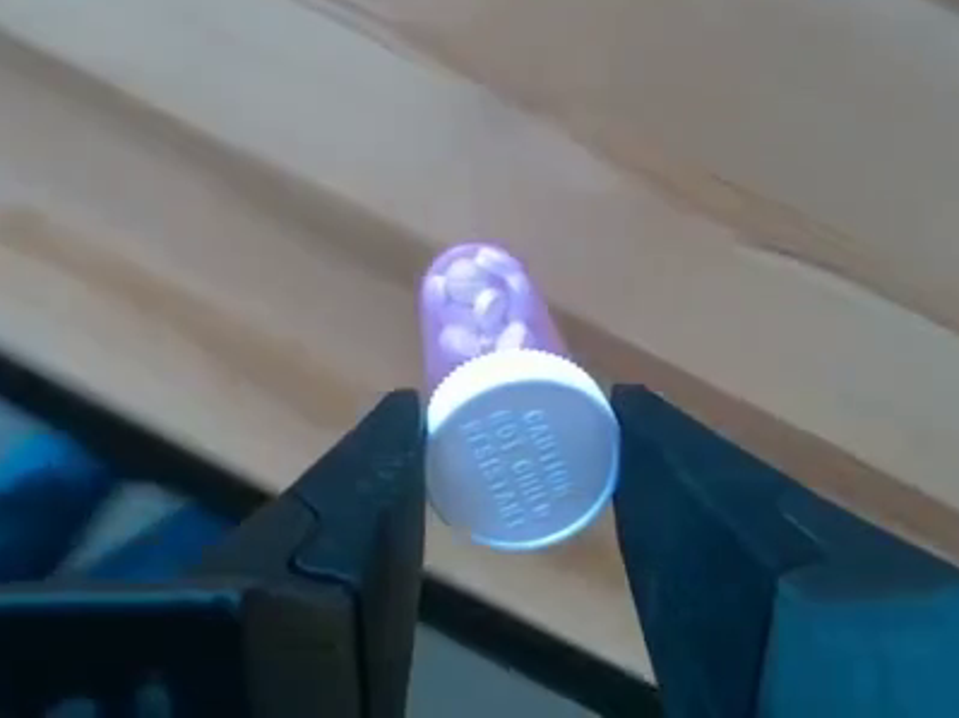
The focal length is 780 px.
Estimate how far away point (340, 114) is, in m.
0.175
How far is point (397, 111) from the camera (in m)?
0.171
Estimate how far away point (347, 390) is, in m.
0.207
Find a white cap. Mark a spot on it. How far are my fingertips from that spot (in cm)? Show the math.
Where the fingertips would meet: pixel (526, 422), depth ~ 10.9 cm
White cap: pixel (520, 416), depth ~ 9.6 cm
Forward = object depth - fingertip depth = 9.6 - 10.9 = -1.3 cm
Right of the fingertips ~ -0.2 cm
Down from the fingertips ~ -0.3 cm
Total distance = sqrt(forward**2 + right**2 + down**2) = sqrt((-1.3)**2 + (-0.2)**2 + (-0.3)**2) = 1.3 cm
